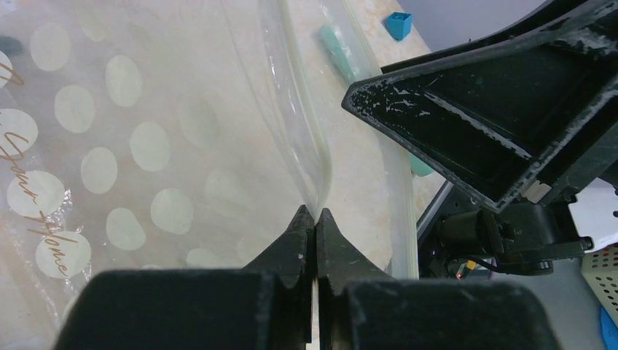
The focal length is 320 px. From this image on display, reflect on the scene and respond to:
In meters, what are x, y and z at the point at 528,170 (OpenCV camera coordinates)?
(0.080, -0.002, 0.116)

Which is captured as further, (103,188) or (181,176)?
(181,176)

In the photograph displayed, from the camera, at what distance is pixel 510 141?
0.122 m

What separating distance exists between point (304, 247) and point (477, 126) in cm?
8.6

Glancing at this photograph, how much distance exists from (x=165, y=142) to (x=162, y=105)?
0.036 metres

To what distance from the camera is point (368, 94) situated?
0.457ft

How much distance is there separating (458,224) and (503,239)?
0.240 ft

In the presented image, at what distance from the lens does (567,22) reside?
0.100 metres

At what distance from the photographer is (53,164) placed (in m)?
0.236

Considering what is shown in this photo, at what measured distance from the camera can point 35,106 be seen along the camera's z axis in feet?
0.785

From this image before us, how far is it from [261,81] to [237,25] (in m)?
0.071

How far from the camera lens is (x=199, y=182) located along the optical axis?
0.289 m

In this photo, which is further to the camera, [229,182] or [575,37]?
[229,182]

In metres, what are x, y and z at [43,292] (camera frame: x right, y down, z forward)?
(-0.187, 0.081, 0.215)

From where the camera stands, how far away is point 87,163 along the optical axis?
0.247 meters

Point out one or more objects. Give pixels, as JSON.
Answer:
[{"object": "pale zipper", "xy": [314, 131]}]

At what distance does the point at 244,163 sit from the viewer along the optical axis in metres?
0.316

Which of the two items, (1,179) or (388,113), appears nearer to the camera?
(388,113)
